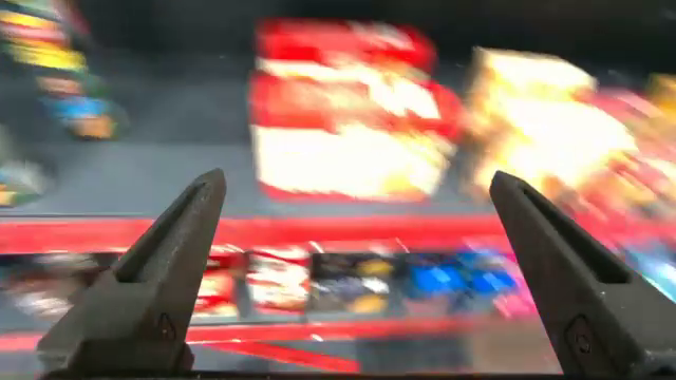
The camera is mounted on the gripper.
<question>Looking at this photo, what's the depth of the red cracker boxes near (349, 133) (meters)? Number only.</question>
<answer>0.367</answer>
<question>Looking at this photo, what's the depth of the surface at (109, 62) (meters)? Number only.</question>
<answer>0.552</answer>
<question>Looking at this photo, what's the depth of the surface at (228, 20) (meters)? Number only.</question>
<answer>0.523</answer>
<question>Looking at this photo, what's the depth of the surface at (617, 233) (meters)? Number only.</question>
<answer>0.507</answer>
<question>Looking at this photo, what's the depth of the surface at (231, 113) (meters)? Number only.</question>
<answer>0.549</answer>
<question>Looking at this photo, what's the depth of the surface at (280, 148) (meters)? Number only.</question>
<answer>0.375</answer>
